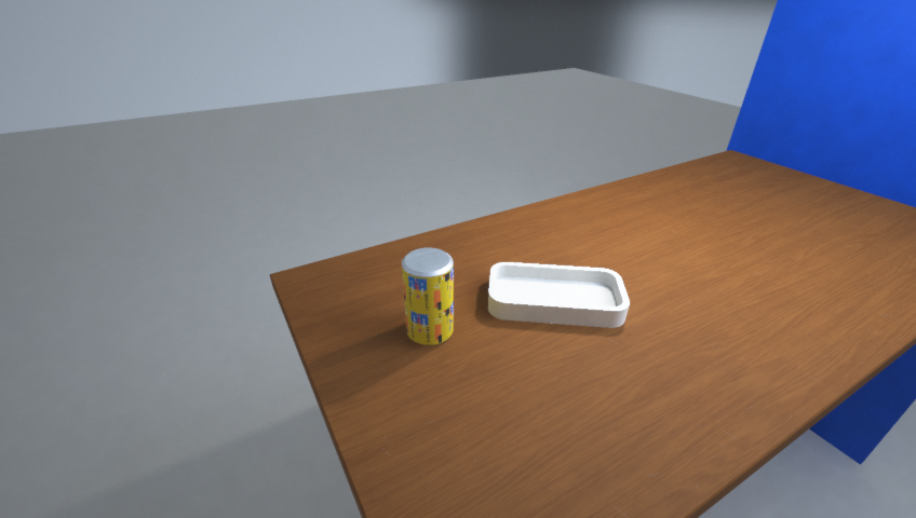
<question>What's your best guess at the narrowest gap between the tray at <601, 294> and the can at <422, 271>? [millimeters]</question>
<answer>About 64 mm</answer>
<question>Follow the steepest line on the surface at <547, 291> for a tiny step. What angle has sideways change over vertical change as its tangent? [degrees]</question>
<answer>About 90 deg</answer>
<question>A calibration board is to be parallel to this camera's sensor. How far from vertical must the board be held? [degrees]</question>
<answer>About 33 deg</answer>
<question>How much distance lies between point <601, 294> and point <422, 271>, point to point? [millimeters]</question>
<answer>About 308 mm</answer>
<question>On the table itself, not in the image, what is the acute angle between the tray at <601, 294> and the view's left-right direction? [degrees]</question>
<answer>About 6 deg</answer>
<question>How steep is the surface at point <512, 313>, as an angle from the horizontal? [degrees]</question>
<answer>About 90 deg</answer>
